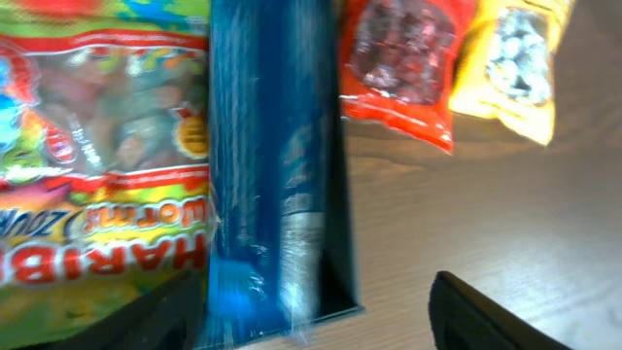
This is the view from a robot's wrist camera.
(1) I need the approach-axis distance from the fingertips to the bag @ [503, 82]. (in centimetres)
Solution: 19.6
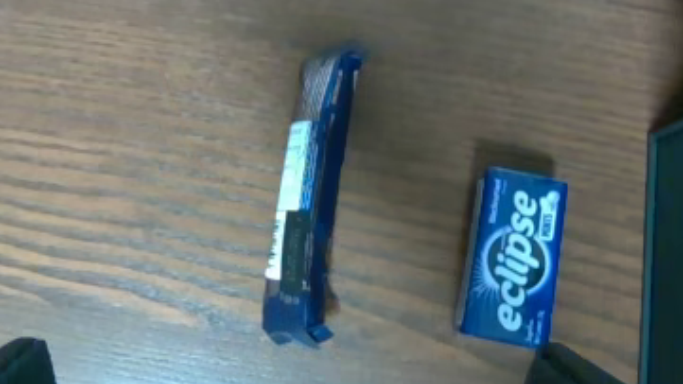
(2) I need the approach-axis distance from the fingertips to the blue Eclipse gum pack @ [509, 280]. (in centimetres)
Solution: 14.9
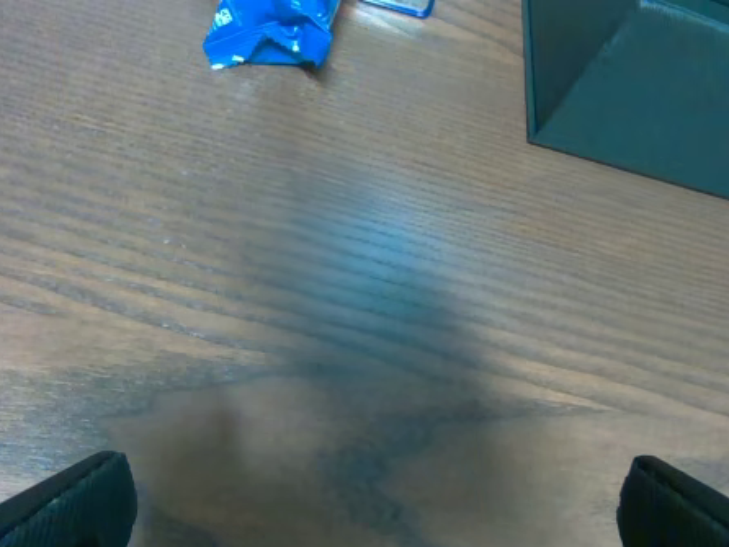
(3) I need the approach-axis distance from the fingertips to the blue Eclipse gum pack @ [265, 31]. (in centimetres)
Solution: 18.4
